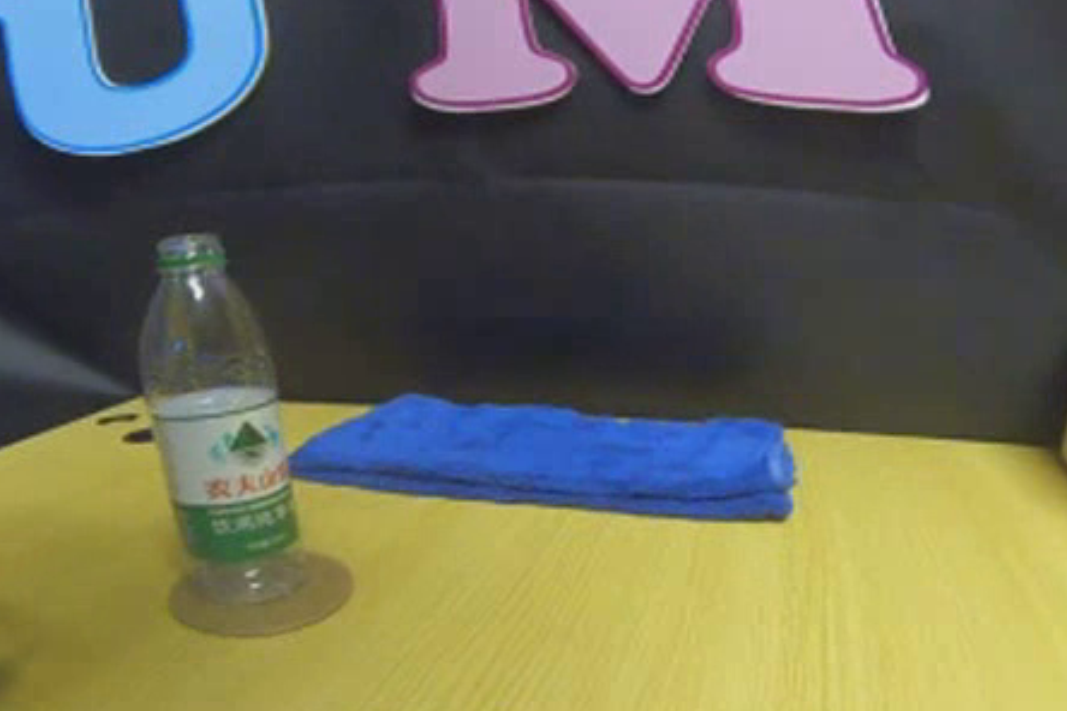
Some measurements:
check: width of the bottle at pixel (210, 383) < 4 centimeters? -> No
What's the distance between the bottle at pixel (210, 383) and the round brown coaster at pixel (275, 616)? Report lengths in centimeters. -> About 14.7 centimeters.
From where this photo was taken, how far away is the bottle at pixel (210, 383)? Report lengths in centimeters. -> Its depth is about 35.7 centimeters.
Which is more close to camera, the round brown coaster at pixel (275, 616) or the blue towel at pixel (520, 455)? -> The round brown coaster.
